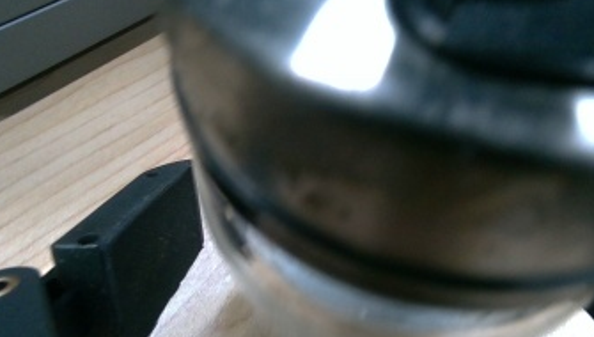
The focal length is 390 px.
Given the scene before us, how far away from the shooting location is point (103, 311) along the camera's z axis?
6.3 centimetres

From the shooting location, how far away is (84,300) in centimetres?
6.3

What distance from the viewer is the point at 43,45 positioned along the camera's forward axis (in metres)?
0.167

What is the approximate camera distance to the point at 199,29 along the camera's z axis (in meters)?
0.190

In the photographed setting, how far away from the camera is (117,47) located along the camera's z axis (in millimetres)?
186

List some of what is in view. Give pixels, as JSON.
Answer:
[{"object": "short shiny metal can", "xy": [392, 210]}]

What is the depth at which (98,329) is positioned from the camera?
0.210 ft

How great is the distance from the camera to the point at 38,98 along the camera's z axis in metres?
0.170
